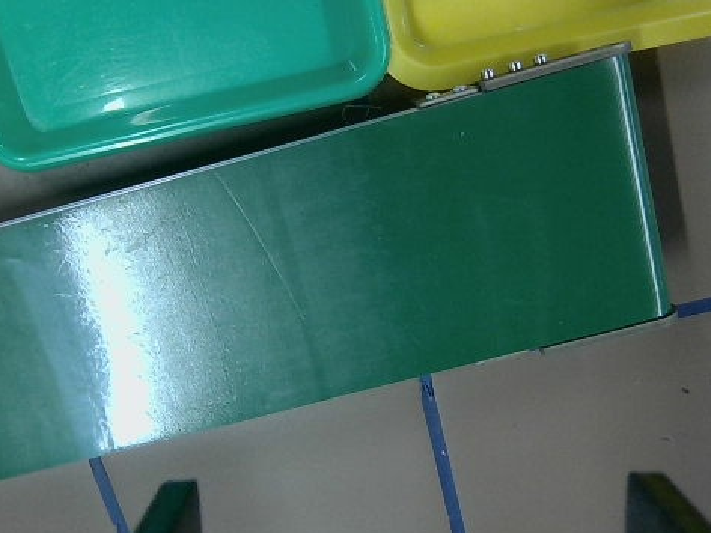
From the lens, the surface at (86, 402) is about 41.9 centimeters away.
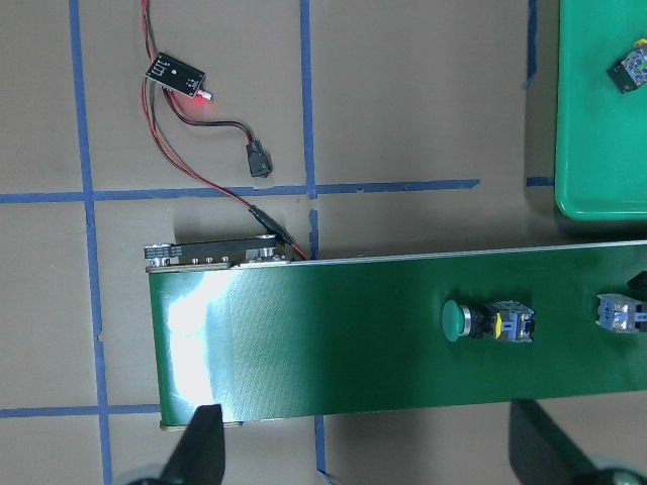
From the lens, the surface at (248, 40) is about 49.5 centimeters away.
